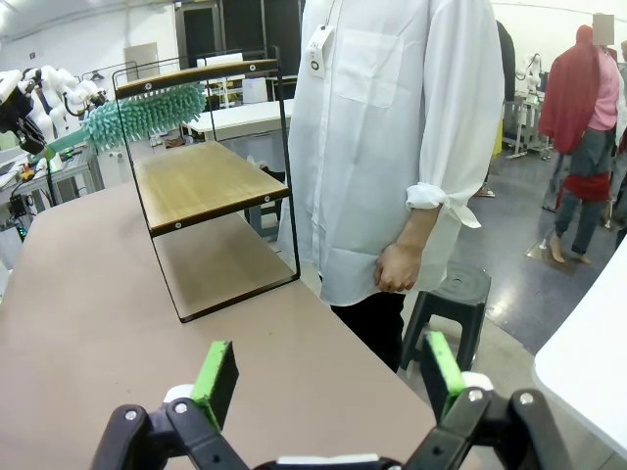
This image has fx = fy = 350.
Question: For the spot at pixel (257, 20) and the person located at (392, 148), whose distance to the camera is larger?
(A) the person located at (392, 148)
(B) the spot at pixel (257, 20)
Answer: B

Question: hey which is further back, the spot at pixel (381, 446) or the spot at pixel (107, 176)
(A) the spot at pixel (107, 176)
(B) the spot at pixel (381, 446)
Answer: A

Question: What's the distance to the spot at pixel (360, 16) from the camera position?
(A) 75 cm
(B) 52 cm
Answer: B

